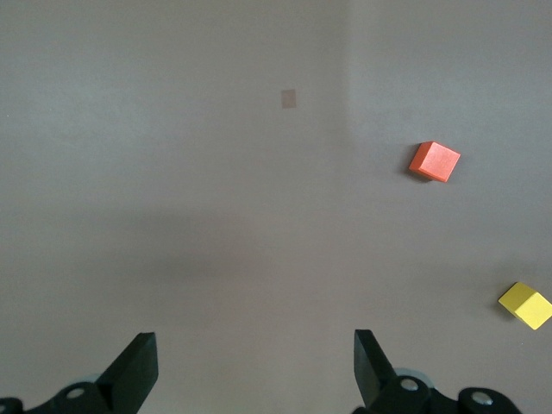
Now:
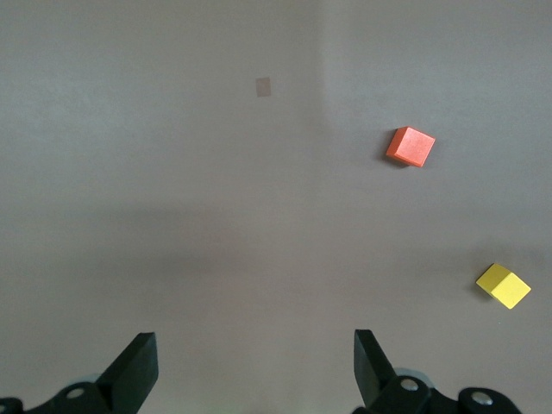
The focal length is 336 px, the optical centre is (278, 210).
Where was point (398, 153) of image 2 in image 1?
[422, 167]
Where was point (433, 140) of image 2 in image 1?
[458, 155]
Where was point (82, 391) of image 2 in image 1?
on the gripper
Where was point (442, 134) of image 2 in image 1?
[467, 150]
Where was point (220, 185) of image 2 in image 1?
[242, 194]
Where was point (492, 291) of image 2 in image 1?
[515, 311]
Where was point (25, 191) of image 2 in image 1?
[52, 194]
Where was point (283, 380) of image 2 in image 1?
[298, 393]
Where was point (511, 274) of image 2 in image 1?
[536, 294]
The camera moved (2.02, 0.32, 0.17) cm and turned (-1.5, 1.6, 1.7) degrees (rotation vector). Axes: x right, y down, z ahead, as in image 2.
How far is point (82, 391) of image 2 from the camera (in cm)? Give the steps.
In image 1: it moves with the camera, so can't triangulate
Depth by eye ≈ 10.4 cm
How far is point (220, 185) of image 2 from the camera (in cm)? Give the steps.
In image 1: (242, 194)
Lens distortion: small
Without the rotation = (242, 194) rotated by (1.5, -1.6, -1.7) degrees = (232, 186)
Disparity in x = 232 - 220 = 12 px
Pixels from centre = 232 - 278 = -46 px
Depth = (focal length · move right - pixels from centre · move ahead) / disparity = (336 · 2.02 - (-46) · 0.17) / 12 = (678.72 - (-7.82)) / 12 = 686.54 / 12 = 57.2 cm
